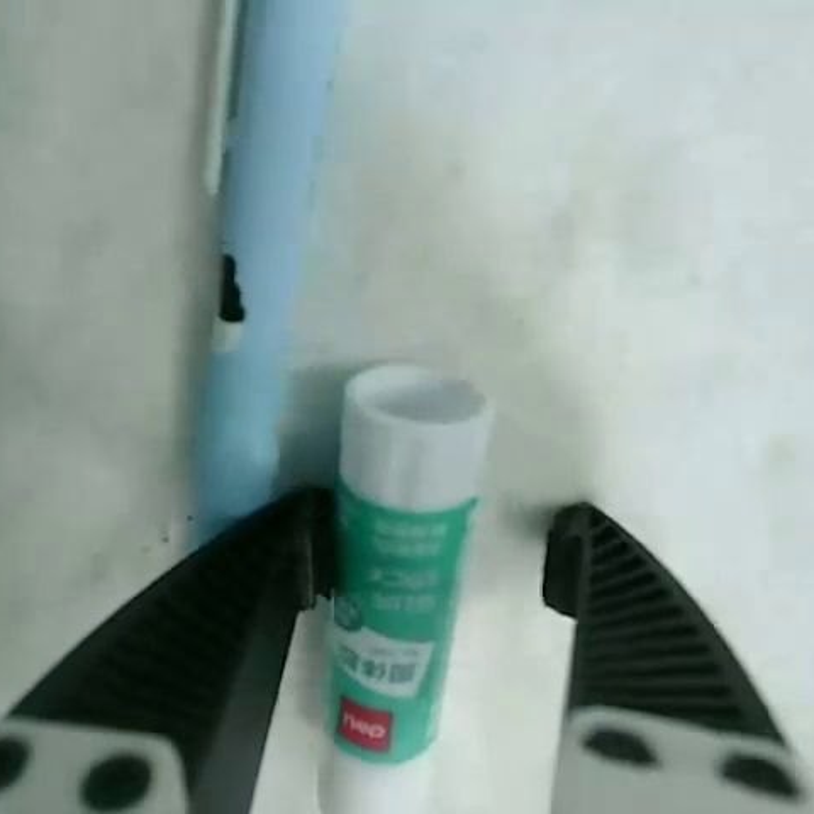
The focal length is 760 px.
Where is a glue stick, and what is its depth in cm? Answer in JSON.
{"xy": [416, 423], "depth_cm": 11.6}
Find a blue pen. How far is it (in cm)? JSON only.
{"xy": [277, 43], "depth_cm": 10.4}
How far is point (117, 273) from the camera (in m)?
0.122
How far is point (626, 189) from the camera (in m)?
0.117
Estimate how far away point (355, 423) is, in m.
0.121
